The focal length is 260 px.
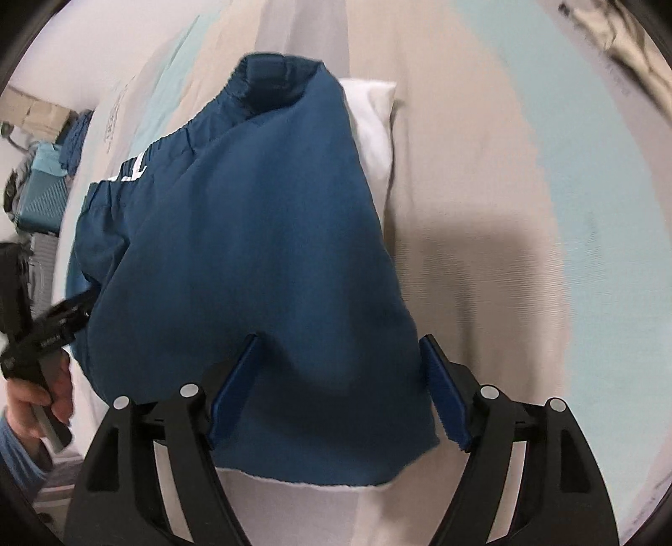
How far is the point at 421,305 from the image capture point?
0.416 ft

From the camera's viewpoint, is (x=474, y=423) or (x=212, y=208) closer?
(x=474, y=423)

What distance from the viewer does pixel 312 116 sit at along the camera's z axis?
0.430 ft

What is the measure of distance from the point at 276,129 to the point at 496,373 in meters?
0.18

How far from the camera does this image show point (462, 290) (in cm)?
12.0

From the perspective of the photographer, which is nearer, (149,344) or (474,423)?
(474,423)

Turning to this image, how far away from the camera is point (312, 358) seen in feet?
0.37

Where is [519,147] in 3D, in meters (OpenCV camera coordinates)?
(0.115, -0.081, 0.122)

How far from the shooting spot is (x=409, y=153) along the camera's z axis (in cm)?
14.2

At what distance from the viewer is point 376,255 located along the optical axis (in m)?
0.12

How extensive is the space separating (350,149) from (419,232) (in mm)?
57

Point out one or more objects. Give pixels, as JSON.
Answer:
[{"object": "teal case", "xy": [42, 189]}]

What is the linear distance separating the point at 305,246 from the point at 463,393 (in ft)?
0.30

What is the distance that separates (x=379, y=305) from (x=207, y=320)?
0.292 ft

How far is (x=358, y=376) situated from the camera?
0.360ft

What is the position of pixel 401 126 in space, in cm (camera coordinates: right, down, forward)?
(4.1, -9.8, 14.8)

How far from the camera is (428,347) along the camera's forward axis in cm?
10.3
